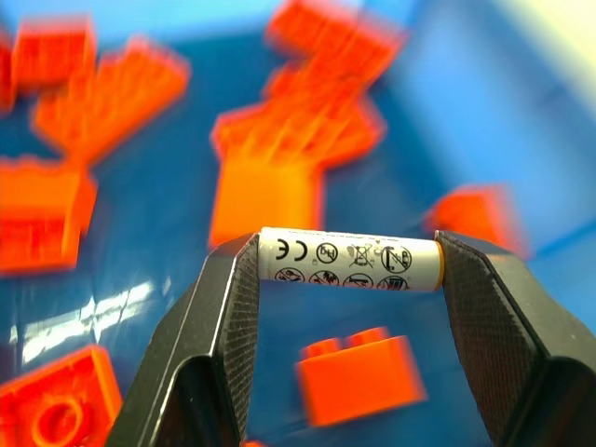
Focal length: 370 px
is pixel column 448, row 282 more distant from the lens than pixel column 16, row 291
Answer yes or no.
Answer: no
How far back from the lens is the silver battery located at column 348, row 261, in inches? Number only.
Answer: 3.7
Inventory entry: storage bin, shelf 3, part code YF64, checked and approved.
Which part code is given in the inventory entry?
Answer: Part code YF64
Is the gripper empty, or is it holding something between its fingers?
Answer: The gripper is holding something between its fingers.
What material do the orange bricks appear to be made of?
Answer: The orange bricks appear to be made of plastic.
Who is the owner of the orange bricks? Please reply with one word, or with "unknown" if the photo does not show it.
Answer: Unknown
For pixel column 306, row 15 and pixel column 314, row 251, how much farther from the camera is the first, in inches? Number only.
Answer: 4.0
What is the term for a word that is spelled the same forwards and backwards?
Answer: A palindrome
